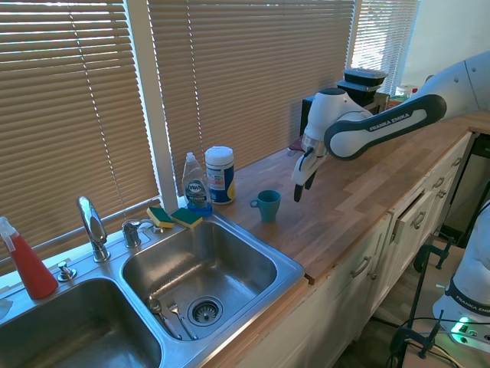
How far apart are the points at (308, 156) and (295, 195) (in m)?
0.150
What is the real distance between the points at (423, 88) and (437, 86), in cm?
2.6
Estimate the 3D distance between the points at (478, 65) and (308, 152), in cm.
40.3
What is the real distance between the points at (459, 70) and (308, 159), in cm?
38.1
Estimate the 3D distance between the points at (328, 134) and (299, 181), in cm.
17.5
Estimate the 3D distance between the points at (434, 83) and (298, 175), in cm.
38.0
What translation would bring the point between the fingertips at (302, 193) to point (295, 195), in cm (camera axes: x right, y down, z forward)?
-2.8, 0.6, -4.7
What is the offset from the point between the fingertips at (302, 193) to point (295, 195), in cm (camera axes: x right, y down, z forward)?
-3.0, 0.3, -4.7
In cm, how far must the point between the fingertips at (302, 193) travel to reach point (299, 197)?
5.7
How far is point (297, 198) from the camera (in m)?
0.967
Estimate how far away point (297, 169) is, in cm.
85.9
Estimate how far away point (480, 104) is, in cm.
61.9
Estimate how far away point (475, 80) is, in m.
0.597
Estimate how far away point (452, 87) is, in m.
0.622
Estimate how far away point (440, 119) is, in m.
0.649
